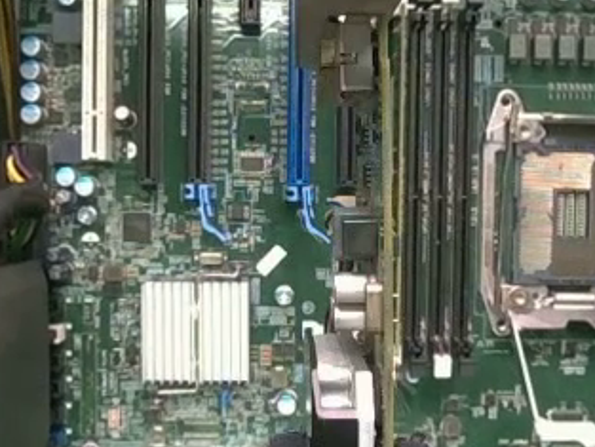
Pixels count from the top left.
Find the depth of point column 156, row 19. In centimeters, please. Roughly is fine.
31 cm from the camera.
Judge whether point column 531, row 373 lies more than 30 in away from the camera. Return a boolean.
False
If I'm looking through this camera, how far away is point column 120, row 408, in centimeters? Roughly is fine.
Around 31 cm.
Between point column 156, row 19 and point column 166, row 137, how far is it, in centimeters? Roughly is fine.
~5 cm
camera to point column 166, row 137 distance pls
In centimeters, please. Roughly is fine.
It's about 31 cm away.
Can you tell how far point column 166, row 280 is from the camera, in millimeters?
Estimated at 311 mm.
